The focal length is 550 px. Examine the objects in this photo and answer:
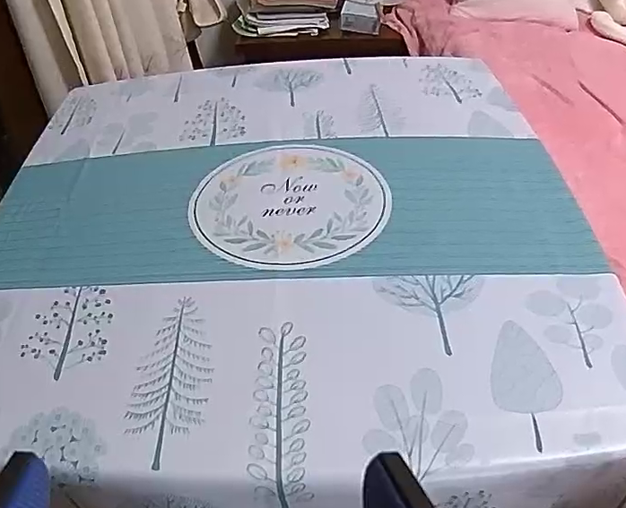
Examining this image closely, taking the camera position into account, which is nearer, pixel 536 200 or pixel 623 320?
pixel 623 320

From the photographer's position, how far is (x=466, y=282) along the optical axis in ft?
1.503

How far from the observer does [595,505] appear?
1.260ft

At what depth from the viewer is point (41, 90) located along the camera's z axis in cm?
91.1

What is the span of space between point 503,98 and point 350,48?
0.748m

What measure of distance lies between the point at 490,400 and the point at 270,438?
0.525 ft

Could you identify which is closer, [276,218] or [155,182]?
[276,218]

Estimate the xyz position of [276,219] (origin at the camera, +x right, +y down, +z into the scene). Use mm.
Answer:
(-34, -33, 526)

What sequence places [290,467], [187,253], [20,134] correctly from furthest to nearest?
[20,134] → [187,253] → [290,467]

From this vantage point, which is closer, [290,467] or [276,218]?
[290,467]

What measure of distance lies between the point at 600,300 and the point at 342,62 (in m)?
0.520

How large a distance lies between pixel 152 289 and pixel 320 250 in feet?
0.501

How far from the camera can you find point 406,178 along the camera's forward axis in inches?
22.34

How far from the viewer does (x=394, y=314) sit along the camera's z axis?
0.435 metres

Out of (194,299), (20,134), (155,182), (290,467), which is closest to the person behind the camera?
(290,467)

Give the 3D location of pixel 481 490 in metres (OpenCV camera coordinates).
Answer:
(0.123, 0.158, 0.345)

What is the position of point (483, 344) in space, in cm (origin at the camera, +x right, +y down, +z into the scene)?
(13.5, 6.7, 40.9)

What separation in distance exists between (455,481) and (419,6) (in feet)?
4.327

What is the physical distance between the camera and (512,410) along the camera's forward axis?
36.5 cm

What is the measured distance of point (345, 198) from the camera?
1.796 feet

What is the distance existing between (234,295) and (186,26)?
3.473ft

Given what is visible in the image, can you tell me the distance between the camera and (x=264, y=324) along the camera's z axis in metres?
0.432

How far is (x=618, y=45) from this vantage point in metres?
1.238
